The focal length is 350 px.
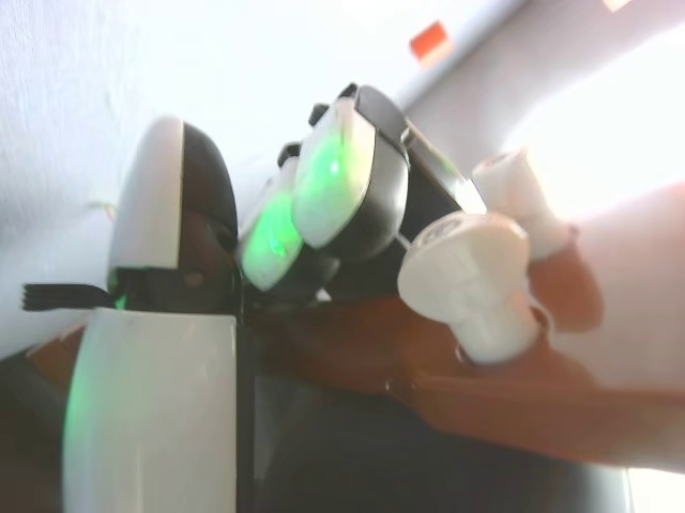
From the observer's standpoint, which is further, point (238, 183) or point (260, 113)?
point (238, 183)

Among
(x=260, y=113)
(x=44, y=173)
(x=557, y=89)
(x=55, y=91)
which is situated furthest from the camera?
(x=557, y=89)

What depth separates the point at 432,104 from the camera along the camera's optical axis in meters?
0.40

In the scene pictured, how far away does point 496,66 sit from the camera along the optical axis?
1.137ft

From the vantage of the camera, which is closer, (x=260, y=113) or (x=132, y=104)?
(x=132, y=104)

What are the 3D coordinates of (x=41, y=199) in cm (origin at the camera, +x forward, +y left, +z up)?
(21.1, 19.9, 4.1)

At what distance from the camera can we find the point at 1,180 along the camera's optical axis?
0.18 m

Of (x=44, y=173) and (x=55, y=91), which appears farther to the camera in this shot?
(x=44, y=173)

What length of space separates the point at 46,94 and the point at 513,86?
365mm

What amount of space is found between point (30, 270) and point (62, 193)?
0.12m

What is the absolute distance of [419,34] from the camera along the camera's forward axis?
26.9 centimetres

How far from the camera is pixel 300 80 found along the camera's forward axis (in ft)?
0.80

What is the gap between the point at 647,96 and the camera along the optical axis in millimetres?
299

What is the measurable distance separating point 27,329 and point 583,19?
0.67m

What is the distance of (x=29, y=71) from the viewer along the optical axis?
134 mm

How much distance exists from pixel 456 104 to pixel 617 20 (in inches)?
5.93

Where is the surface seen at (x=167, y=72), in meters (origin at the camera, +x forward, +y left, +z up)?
(0.175, 0.099, 0.099)

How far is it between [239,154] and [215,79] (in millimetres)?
101

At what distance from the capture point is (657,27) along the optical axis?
10.59 inches

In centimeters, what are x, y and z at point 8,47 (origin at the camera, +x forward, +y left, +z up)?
(12.0, 12.8, 7.9)

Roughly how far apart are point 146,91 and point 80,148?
0.171ft

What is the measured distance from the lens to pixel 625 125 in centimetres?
31.8

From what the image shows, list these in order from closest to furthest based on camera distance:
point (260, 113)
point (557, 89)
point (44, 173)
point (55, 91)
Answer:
point (55, 91) → point (44, 173) → point (260, 113) → point (557, 89)
